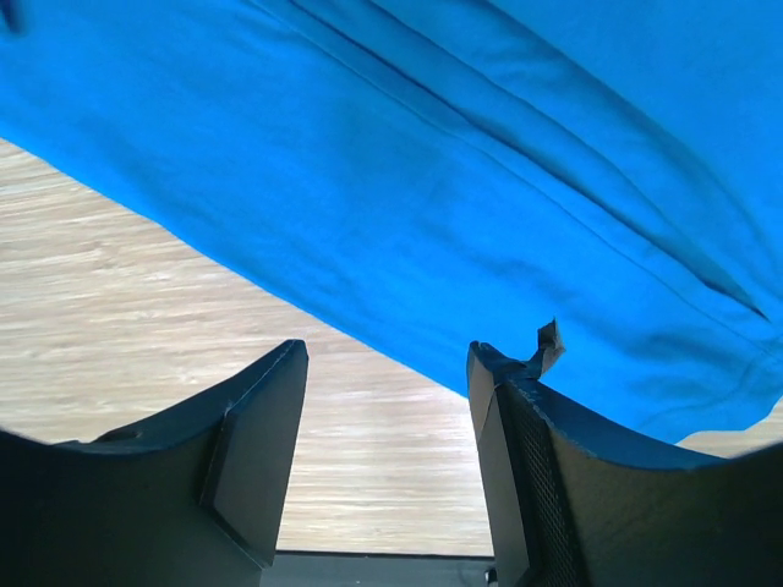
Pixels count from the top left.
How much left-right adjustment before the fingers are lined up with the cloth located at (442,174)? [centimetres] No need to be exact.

2 cm right to line up with the cloth located at (442,174).

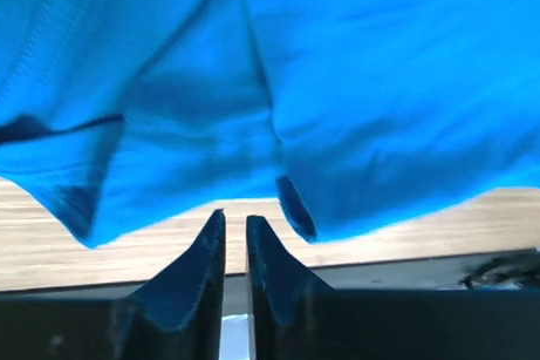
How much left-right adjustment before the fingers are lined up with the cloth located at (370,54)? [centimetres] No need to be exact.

4 cm right to line up with the cloth located at (370,54).

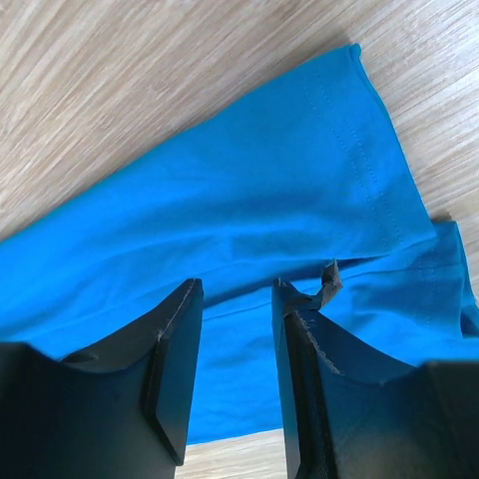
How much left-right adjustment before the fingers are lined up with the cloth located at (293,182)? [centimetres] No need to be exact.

3 cm right to line up with the cloth located at (293,182).

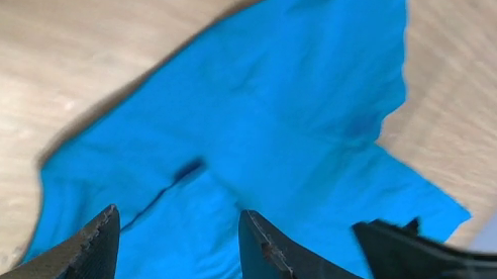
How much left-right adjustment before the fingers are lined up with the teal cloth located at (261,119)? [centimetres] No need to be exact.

6 cm right to line up with the teal cloth located at (261,119).

